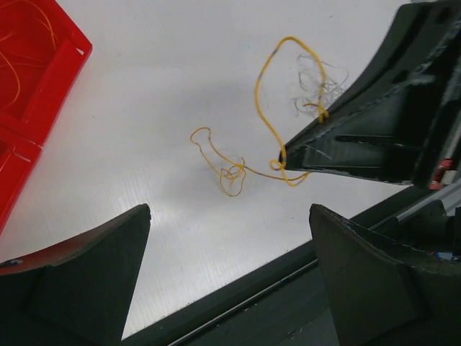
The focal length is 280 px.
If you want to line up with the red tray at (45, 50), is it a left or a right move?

Left.

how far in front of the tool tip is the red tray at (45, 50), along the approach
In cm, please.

19.7 cm.

